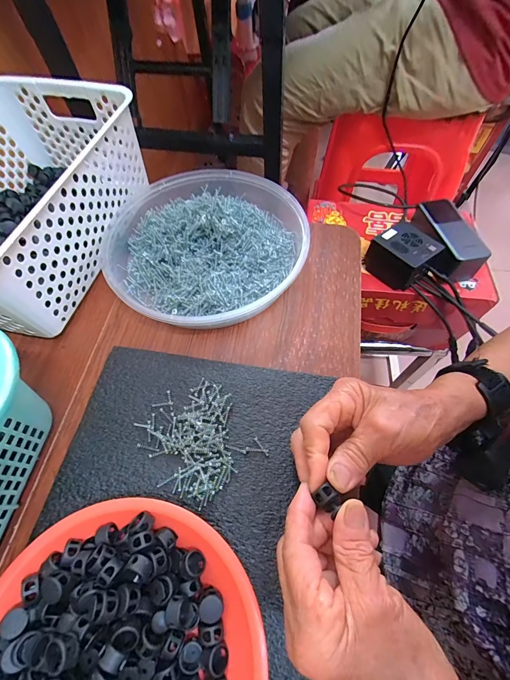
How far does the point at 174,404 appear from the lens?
288 mm

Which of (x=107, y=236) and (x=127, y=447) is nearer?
(x=127, y=447)

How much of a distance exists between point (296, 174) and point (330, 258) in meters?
0.694

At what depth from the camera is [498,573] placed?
0.211 meters

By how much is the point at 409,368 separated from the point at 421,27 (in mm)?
595

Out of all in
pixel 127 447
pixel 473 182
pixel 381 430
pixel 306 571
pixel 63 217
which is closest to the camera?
pixel 306 571

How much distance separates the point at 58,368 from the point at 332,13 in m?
0.911

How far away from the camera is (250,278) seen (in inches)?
14.06

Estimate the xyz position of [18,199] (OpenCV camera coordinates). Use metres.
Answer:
(-0.312, -0.180, 0.425)

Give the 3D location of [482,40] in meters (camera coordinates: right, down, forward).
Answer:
(0.347, -0.449, 0.497)

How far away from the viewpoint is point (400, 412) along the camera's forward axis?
0.663 ft

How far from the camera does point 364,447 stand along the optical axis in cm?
20.0

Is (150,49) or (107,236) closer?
(107,236)

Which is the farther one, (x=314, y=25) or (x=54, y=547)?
(x=314, y=25)

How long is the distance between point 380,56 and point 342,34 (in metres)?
0.075

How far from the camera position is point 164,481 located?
25.4cm

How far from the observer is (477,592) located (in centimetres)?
21.3

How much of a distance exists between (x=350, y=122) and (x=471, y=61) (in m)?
0.222

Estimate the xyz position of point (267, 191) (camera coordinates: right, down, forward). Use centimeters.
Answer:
(1.7, -18.8, 41.0)

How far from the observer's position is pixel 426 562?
0.844ft

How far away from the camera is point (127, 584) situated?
0.614 ft

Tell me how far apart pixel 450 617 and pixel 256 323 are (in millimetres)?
315

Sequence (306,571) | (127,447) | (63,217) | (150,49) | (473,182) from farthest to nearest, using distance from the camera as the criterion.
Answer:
(473,182), (150,49), (63,217), (127,447), (306,571)
